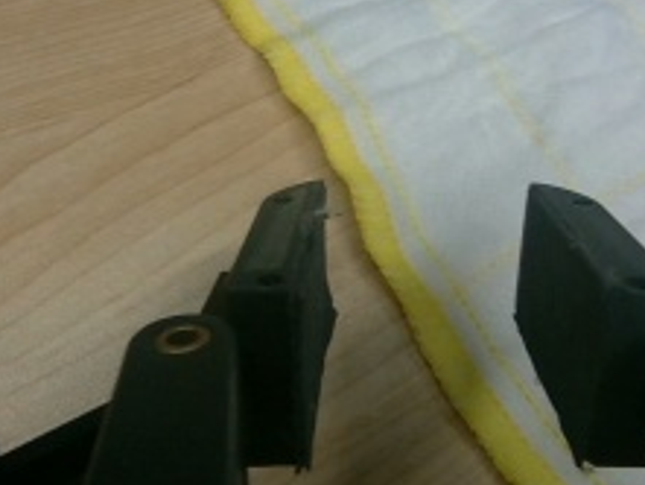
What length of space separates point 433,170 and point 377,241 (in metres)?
0.022

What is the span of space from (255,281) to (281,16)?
105 mm

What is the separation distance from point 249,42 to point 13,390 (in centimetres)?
9.3

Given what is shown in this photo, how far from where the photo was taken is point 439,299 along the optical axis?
124 millimetres

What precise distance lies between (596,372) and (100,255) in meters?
0.096

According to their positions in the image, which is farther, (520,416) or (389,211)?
(389,211)

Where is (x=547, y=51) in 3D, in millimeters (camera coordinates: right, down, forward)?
(57, -49, 155)

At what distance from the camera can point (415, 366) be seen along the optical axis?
0.389 feet

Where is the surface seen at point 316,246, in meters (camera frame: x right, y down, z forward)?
(-0.001, 0.001, 0.091)

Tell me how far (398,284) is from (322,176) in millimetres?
30

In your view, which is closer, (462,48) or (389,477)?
(389,477)

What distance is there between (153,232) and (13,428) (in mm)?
43

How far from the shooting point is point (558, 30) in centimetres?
15.9

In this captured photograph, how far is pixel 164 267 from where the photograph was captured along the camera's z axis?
0.422 ft

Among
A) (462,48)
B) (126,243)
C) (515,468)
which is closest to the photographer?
(515,468)

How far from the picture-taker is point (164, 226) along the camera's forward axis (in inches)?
5.23

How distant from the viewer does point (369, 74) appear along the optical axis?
0.152 metres

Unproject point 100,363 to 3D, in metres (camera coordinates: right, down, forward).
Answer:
(-0.040, 0.022, 0.120)

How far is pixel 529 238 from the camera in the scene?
0.309 ft

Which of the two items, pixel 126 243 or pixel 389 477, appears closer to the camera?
pixel 389 477

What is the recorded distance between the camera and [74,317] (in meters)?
0.124

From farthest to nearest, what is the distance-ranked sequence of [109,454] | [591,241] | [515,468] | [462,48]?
1. [462,48]
2. [515,468]
3. [591,241]
4. [109,454]

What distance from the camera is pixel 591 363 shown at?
2.95 inches
